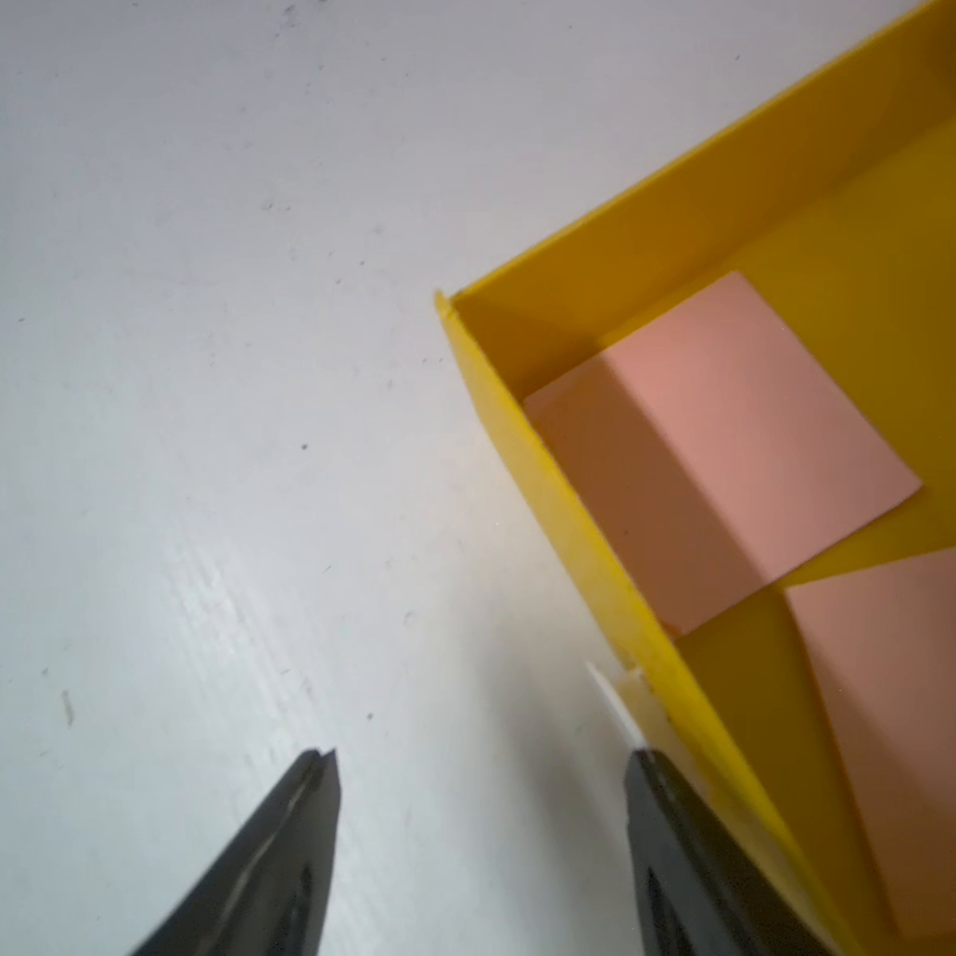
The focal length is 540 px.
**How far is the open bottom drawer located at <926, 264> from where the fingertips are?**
0.19 m.

